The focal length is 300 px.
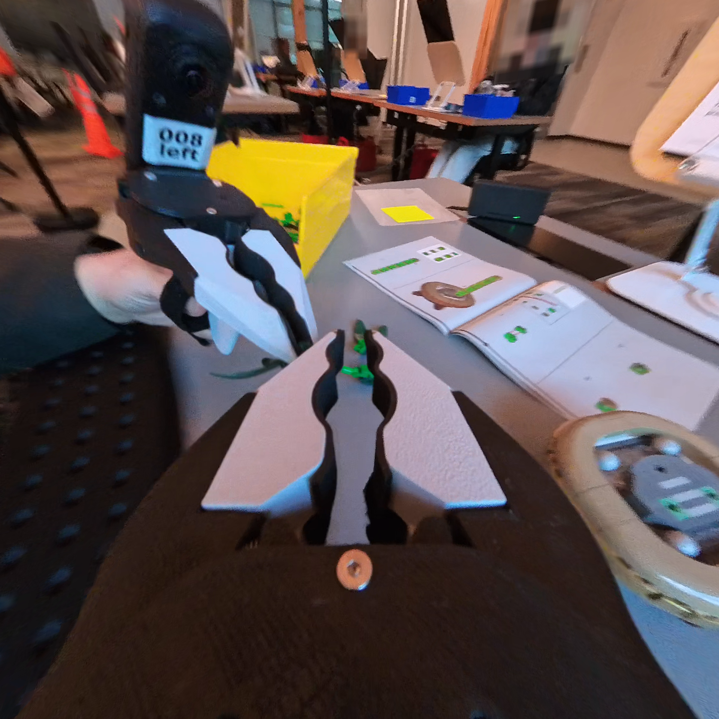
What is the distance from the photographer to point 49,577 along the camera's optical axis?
0.466 ft

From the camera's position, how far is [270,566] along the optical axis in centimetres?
5.1

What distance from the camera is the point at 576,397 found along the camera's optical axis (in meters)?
0.26

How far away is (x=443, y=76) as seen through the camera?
2083 mm

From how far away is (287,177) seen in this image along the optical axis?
1.788ft

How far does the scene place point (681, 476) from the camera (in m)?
0.15

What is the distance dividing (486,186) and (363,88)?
11.991 ft

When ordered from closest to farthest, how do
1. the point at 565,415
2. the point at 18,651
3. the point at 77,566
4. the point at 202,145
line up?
the point at 18,651 < the point at 77,566 < the point at 202,145 < the point at 565,415

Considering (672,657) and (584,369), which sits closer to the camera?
(672,657)

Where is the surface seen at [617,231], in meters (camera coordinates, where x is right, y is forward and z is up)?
(2.161, 2.528, 1.072)

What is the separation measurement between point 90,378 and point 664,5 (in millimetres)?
8481

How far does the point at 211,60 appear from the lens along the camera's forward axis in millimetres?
153

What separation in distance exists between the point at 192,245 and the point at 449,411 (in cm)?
15.9

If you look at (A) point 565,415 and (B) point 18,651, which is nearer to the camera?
(B) point 18,651

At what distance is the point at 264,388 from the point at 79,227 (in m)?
3.03

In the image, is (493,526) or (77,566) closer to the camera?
(493,526)

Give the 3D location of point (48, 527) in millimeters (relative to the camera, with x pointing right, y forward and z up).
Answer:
(-162, 157, -87)

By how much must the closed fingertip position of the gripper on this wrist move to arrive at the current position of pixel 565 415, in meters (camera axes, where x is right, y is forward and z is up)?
(0.167, 0.090, -0.059)

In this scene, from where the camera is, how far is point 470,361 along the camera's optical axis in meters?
0.29

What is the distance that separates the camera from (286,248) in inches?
7.81

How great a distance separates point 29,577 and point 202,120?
0.25 meters

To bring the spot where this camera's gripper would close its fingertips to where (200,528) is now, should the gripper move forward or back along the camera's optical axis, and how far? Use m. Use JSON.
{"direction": "back", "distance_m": 0.093}

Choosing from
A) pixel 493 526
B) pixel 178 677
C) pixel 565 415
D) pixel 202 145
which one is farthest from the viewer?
pixel 565 415

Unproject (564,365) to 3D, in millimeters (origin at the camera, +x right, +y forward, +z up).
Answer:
(192, 283, -5)

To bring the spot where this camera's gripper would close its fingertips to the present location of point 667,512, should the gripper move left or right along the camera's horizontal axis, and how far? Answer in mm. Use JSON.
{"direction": "right", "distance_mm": 143}

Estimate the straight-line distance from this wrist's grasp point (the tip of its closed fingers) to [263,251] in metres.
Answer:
0.09

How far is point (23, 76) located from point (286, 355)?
283.86 inches
